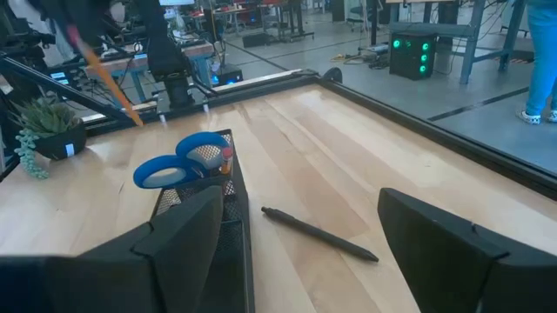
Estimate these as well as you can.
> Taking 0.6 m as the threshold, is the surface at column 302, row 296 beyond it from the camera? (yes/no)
No
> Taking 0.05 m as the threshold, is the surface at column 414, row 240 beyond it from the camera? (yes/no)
Yes
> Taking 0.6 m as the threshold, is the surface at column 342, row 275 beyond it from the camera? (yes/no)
No
